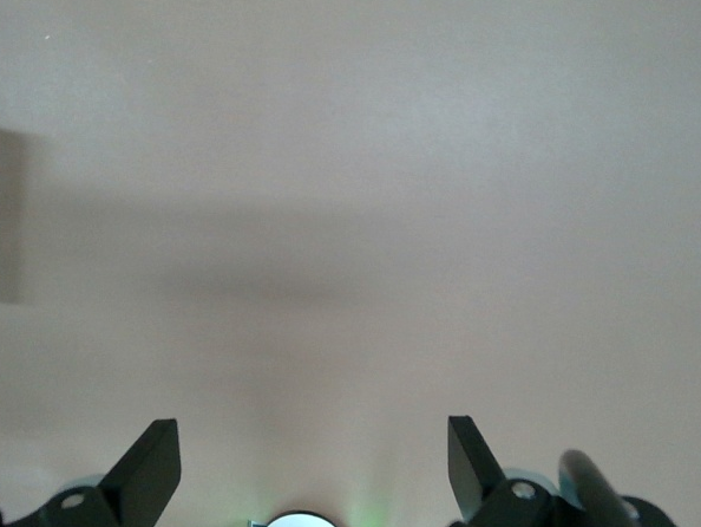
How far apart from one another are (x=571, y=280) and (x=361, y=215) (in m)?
0.299

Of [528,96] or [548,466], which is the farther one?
[548,466]

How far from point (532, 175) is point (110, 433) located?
2.434 feet

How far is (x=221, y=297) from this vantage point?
2.159ft

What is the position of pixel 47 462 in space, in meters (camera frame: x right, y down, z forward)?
(-0.498, 0.327, 0.741)

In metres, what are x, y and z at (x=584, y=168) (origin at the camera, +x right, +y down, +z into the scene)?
(0.303, -0.123, 0.589)

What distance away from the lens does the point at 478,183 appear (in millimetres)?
601

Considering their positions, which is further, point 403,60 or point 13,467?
point 13,467

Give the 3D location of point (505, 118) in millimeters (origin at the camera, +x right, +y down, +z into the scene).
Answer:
(198, -184, 581)

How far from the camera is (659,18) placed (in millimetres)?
545

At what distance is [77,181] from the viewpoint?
2.070 ft

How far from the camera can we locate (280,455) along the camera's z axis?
71.2cm

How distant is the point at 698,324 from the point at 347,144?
1.761 ft

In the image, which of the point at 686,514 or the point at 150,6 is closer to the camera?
the point at 150,6

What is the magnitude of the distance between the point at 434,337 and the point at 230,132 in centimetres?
39.8

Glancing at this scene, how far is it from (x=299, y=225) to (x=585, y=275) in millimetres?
396

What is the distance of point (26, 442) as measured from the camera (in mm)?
734

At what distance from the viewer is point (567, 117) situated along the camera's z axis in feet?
1.890

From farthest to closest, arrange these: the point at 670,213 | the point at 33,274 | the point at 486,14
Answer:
the point at 33,274 > the point at 670,213 > the point at 486,14

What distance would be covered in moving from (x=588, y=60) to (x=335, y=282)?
0.427 meters

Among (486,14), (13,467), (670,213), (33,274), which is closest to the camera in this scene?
(486,14)

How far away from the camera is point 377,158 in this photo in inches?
23.67

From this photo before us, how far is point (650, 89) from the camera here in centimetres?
56.3
